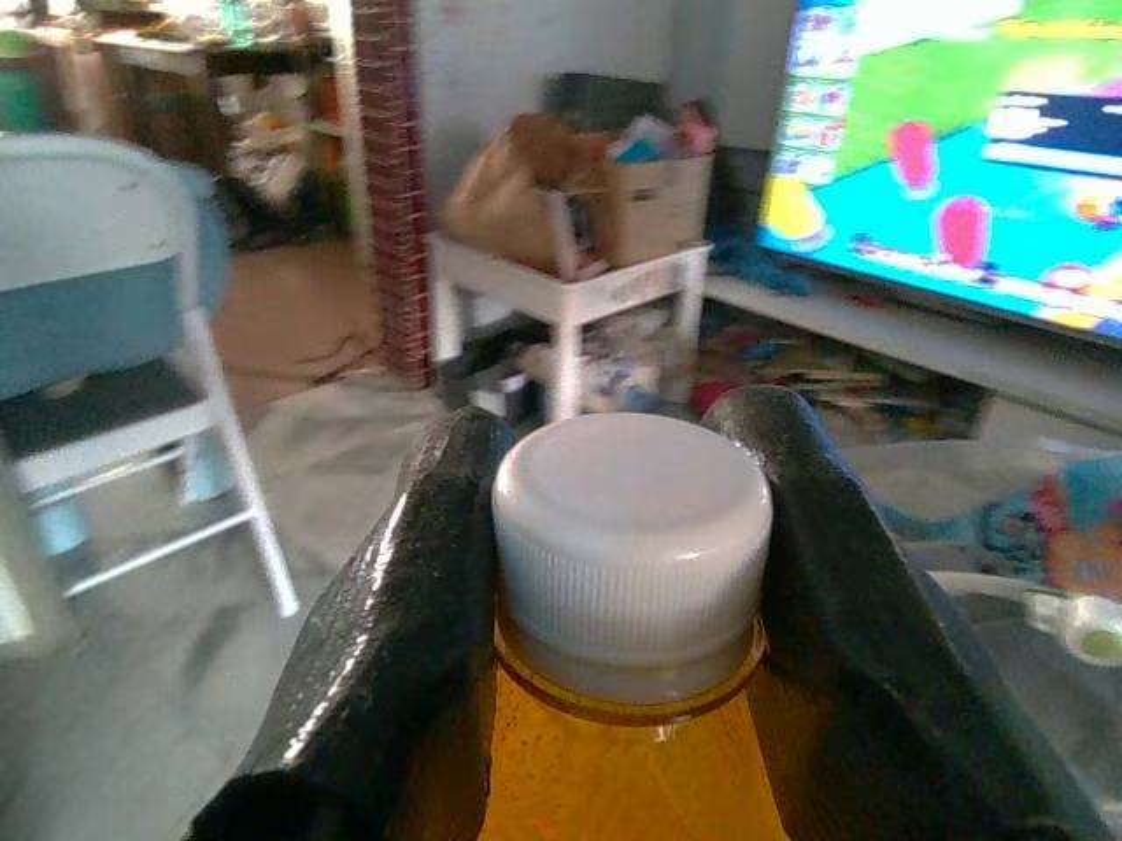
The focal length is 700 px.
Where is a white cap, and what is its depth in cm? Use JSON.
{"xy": [633, 517], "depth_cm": 6.5}
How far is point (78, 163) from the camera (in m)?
0.754
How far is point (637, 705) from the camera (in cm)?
6.8
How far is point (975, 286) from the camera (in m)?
1.388
